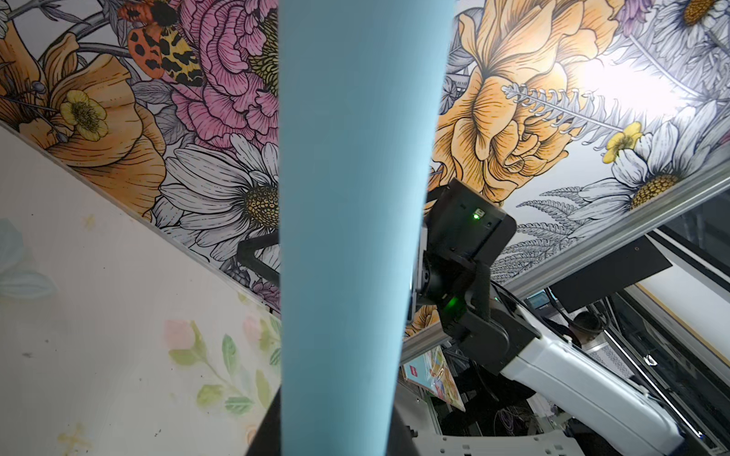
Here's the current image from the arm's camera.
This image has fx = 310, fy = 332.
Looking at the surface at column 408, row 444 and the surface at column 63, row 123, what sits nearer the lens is the surface at column 408, row 444.
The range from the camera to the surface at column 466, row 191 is 28.3 centimeters.
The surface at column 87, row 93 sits 36.7 centimeters from the camera.
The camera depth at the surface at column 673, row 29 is 48.8 centimeters.
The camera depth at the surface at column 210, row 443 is 34.5 centimeters.
